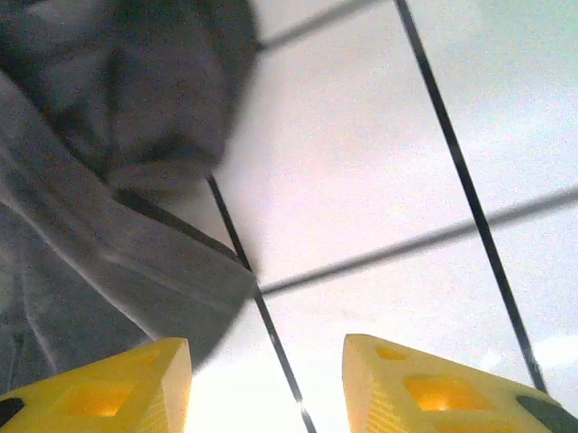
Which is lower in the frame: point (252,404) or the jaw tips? Point (252,404) is lower in the frame.
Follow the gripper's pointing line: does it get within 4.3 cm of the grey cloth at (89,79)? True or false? false
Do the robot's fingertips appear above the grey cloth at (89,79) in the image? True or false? False.
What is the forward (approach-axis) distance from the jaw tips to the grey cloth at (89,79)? That'd be 11.6 cm.
